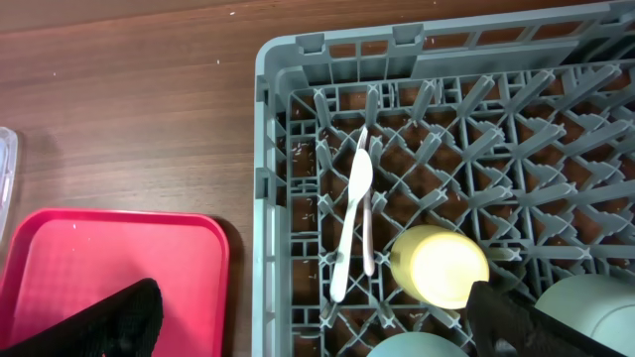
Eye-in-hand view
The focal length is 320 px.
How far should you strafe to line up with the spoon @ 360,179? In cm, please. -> 4.5 right
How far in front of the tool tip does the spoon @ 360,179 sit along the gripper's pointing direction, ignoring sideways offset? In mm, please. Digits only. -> 223
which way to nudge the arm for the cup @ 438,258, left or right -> right
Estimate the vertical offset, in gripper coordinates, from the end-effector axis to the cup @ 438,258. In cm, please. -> 8.4 down
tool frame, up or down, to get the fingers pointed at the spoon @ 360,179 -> down
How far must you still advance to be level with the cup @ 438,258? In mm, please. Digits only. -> 123
